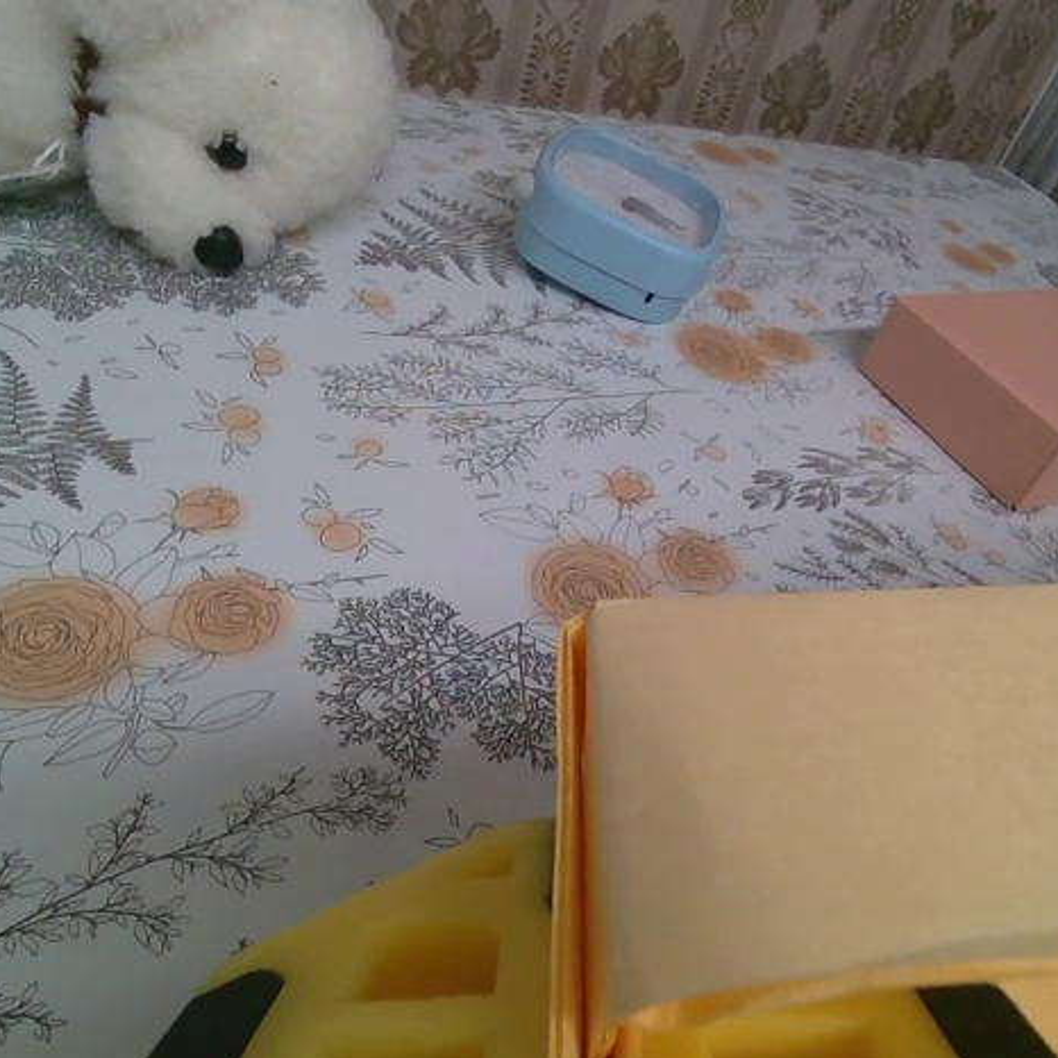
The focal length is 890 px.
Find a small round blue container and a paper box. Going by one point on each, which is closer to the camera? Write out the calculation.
Small round blue container: pixel (602, 250), depth ≈ 37.9 cm
Paper box: pixel (1020, 788), depth ≈ 6.3 cm
Comparison: 6.3 < 37.9
Closer to the camera: paper box
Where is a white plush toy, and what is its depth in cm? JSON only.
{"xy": [223, 123], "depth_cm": 30.3}
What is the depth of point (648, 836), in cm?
6.0
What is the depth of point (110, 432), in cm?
26.8
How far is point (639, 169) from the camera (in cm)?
43.6
